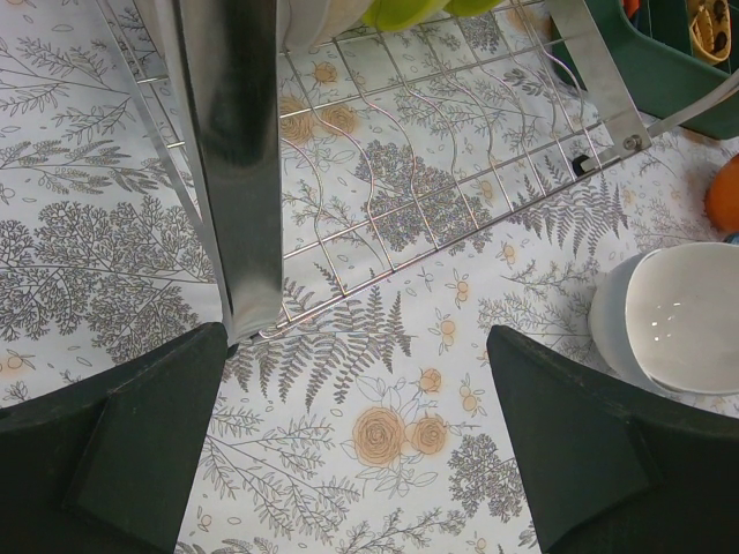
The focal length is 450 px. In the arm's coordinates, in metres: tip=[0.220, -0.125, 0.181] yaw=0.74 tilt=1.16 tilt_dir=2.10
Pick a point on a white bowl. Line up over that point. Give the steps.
White bowl: pixel (663, 320)
Spot straight below the gripper: (253, 361)
Error right in the picture ≈ 0.332 m
Error up in the picture ≈ 0.040 m
Picture right, in the arm's axes = (cos(yaw), sin(yaw)) = (cos(0.74), sin(0.74)) = (0.738, 0.674)
Picture up, in the arm's axes = (-sin(yaw), cos(yaw)) = (-0.674, 0.738)
Move = error right × picture right + error up × picture up = 0.332 × (0.738, 0.674) + 0.040 × (-0.674, 0.738) = (0.218, 0.253) m
New position = tip + move = (0.220, -0.125) + (0.218, 0.253) = (0.438, 0.128) m
Length of the move = √(0.218² + 0.253²) = 0.334 m
Already lined up (within 0.02 m)? 0.334 ≥ 0.02, so no
